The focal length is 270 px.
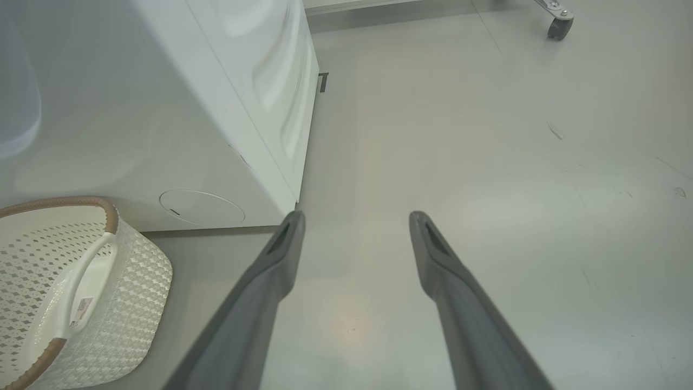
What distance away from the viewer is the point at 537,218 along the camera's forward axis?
404 millimetres

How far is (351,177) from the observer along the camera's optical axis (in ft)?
1.688

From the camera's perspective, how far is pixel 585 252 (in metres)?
0.363

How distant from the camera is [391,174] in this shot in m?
0.503

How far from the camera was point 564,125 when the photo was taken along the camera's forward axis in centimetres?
49.8

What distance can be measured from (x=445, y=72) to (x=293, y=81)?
0.407 meters

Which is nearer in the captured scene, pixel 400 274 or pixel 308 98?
pixel 400 274

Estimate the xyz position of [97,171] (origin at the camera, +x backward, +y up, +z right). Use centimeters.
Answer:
(-31.5, 5.3, -30.0)

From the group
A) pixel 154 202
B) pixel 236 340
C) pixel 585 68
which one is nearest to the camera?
pixel 236 340

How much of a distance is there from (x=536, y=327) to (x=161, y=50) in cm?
47.8

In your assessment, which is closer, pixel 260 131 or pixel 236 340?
pixel 236 340

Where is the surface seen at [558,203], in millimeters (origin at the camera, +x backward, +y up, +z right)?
(-412, 20, 340)

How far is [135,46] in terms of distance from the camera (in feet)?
0.623

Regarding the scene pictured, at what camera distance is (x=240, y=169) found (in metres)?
0.311

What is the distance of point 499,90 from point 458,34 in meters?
0.299

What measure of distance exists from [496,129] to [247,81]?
1.541 ft

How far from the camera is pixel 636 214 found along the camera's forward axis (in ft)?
1.244

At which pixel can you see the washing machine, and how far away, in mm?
(163, 109), 237 mm
